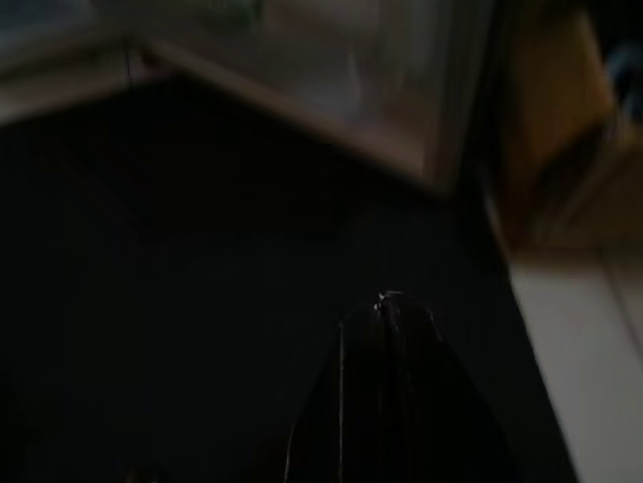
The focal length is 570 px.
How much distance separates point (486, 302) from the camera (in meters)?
0.703

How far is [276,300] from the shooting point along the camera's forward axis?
0.741 metres

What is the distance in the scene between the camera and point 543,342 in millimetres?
683

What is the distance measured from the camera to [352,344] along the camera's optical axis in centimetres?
8.7

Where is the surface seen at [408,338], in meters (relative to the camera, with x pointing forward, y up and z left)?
(0.086, -0.015, -0.013)

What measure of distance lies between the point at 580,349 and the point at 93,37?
2.653 ft

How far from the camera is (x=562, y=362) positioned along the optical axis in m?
0.676

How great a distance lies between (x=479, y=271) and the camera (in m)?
0.712

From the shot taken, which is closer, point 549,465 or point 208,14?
point 208,14

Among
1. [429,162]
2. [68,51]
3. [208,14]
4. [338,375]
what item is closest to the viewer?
[338,375]

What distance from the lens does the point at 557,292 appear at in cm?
69.4

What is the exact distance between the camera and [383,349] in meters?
0.085

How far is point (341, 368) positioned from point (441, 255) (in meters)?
0.658

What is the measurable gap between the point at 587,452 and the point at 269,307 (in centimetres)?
41.2

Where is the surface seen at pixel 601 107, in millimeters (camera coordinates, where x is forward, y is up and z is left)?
(401, 97, -204)

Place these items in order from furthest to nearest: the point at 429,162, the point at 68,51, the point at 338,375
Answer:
the point at 68,51
the point at 429,162
the point at 338,375

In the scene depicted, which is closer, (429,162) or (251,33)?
(251,33)

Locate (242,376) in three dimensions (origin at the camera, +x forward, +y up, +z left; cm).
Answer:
(72.1, -16.9, 9.9)

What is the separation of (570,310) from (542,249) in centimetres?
8.2

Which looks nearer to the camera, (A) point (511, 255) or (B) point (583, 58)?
(B) point (583, 58)

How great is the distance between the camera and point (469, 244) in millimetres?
721

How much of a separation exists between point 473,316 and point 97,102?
639mm

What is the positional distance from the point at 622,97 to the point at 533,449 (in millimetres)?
410
